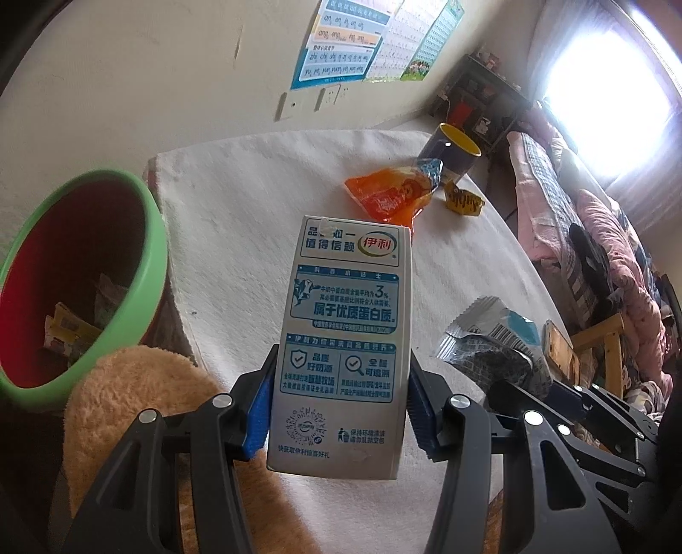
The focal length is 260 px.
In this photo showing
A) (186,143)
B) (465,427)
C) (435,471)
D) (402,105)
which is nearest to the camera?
(465,427)

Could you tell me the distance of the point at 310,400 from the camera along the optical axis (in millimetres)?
88

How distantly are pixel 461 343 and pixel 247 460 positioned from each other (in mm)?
117

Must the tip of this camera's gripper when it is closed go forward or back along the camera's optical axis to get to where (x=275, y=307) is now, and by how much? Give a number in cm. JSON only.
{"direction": "forward", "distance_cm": 7.8}

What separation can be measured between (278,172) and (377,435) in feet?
0.940

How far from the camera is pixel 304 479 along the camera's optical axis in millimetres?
152

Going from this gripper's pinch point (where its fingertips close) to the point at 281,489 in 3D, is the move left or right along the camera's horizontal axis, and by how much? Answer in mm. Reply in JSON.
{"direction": "left", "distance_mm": 32}

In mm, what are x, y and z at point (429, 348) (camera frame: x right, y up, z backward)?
(86, -60, -242)

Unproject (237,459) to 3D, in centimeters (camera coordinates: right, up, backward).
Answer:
(-3.1, -5.1, -6.1)

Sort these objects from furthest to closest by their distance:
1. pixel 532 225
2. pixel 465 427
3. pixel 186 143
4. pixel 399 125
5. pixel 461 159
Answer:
pixel 399 125, pixel 532 225, pixel 186 143, pixel 461 159, pixel 465 427

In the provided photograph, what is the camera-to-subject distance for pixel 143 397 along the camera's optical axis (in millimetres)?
79

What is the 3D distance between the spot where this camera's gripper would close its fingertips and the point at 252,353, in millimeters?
87

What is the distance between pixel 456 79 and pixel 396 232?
8.132 ft

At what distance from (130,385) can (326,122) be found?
95.3 centimetres

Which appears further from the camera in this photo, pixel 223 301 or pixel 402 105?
pixel 402 105

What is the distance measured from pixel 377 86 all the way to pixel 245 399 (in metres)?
1.188

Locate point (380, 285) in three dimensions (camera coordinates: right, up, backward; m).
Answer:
(0.016, 0.001, -0.104)

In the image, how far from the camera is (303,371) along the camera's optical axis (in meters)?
0.091

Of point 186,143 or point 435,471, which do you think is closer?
point 435,471

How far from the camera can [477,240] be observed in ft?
1.175

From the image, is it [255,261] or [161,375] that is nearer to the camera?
[161,375]

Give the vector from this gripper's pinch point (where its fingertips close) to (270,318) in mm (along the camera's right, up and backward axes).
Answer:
(-56, 10, -72)

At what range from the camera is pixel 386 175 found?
28.4 centimetres

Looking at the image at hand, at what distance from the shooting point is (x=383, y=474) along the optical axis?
0.080 meters

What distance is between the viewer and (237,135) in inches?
19.86

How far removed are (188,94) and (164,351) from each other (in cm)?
45.2

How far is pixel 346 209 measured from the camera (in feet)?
0.944
